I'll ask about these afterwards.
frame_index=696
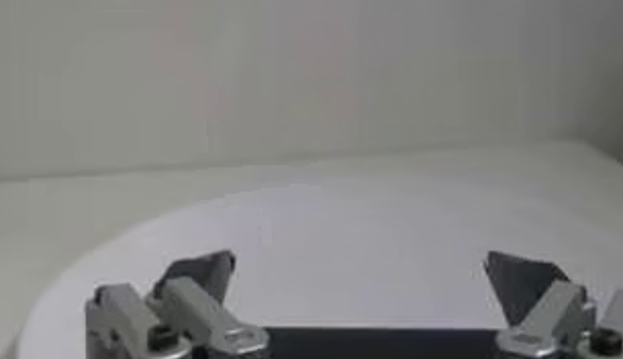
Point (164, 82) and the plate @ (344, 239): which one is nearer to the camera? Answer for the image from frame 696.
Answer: plate @ (344, 239)
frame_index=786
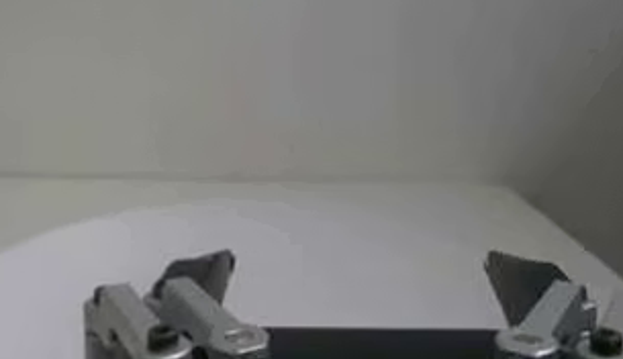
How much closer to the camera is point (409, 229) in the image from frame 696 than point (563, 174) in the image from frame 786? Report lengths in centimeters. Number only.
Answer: 25.5
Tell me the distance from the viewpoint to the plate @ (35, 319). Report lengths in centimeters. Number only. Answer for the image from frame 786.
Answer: 37.6
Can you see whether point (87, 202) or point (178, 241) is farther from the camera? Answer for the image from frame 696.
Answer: point (87, 202)
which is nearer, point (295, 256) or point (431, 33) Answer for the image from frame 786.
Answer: point (295, 256)
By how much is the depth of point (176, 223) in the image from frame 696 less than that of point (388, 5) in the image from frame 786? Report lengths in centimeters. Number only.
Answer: 20.3
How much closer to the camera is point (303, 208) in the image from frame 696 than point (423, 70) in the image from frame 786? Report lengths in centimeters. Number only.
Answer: 18.8
